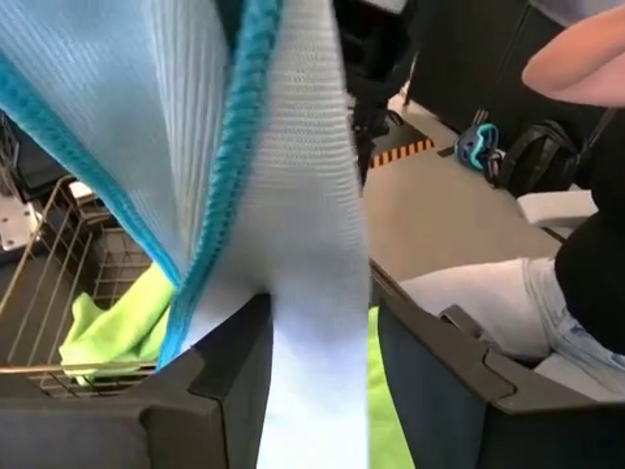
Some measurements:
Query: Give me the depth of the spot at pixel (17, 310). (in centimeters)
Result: approximately 52.9 centimeters
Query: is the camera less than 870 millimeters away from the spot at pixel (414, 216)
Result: no
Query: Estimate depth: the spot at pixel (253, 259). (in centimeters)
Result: approximately 10.5 centimeters
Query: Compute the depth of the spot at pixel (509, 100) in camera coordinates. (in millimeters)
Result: approximately 2241 millimeters
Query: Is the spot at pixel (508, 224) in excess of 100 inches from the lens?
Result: no
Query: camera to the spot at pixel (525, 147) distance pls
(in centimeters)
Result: approximately 206.9 centimeters
